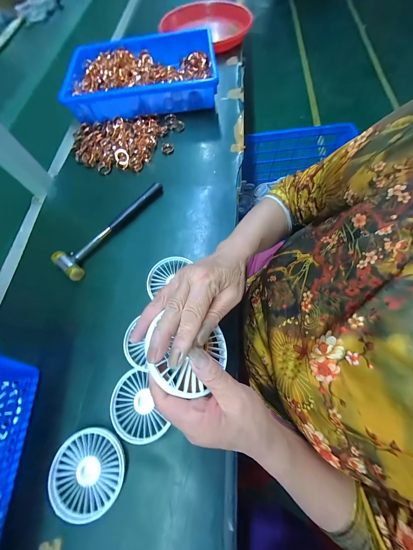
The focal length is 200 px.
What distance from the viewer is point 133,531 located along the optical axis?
0.780 ft

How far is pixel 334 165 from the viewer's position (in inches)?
9.14

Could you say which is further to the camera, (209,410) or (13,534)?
(13,534)

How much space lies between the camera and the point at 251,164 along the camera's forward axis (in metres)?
1.085

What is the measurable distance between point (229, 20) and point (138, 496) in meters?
1.183

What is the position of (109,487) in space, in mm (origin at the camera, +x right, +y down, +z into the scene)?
(-119, 262, 248)

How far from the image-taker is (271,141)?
97.8 cm

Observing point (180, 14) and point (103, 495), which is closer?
point (103, 495)

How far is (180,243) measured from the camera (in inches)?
15.19

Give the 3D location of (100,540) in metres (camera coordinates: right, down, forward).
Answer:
(-0.122, 0.306, 0.232)

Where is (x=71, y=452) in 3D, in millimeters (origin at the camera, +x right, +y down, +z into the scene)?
(-175, 231, 262)

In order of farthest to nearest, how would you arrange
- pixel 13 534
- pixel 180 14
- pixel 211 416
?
pixel 180 14 → pixel 13 534 → pixel 211 416

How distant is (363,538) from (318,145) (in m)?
1.313

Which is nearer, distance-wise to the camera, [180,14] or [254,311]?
[254,311]

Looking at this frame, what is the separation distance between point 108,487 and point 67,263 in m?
0.321

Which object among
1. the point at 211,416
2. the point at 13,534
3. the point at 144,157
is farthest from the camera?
the point at 144,157

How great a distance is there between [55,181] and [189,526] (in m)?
0.629

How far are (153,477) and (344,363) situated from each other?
0.895ft

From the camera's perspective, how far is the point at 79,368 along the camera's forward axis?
1.000 feet

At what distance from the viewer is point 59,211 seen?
42.9 centimetres

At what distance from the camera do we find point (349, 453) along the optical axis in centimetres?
17.5

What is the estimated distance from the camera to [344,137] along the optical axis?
3.313ft

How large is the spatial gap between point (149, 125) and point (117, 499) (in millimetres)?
669
